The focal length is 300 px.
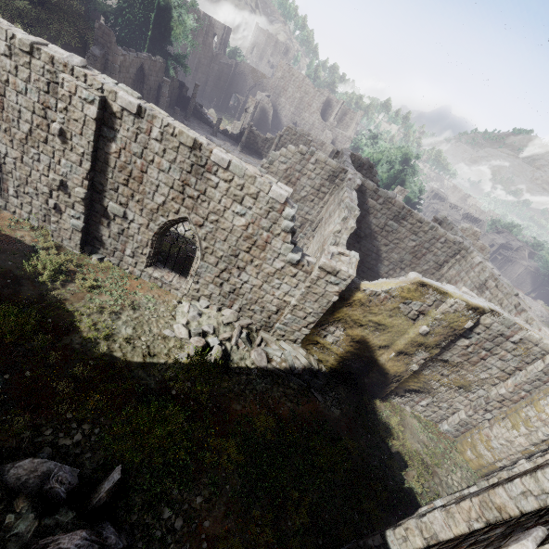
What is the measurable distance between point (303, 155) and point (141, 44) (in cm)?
2514

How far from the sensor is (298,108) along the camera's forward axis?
6264 cm

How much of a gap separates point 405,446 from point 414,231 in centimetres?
1300

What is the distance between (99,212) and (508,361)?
17353 millimetres

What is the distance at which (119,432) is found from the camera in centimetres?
780

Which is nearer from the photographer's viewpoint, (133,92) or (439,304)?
(133,92)

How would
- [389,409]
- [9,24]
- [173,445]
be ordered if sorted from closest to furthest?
[173,445] < [9,24] < [389,409]

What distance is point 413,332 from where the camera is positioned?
38.4 ft

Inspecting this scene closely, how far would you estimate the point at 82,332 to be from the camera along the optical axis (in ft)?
31.7

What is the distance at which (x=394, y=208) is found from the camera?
19029 mm

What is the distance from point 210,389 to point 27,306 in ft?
21.2

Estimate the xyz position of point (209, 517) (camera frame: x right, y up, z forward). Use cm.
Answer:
(-164, -609, 731)

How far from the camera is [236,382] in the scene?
1093cm

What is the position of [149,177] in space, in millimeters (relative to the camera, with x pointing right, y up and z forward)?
(-4404, 3423, 10622)

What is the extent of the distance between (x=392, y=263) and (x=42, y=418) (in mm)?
20231

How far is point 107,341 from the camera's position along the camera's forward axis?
32.4 feet

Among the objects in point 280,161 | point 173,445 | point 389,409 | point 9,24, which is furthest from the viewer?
point 280,161

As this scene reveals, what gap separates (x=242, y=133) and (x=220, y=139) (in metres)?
3.28

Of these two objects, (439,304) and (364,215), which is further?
(364,215)

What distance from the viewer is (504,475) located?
800 centimetres

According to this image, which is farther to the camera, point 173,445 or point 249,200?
point 249,200

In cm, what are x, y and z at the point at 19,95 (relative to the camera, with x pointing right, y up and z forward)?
(-837, 584, 994)

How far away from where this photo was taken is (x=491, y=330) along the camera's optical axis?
37.0ft
